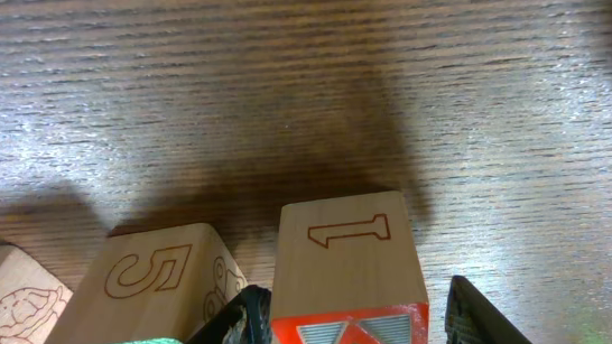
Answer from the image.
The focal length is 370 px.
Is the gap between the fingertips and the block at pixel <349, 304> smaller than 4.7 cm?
yes
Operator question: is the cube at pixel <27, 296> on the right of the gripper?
no
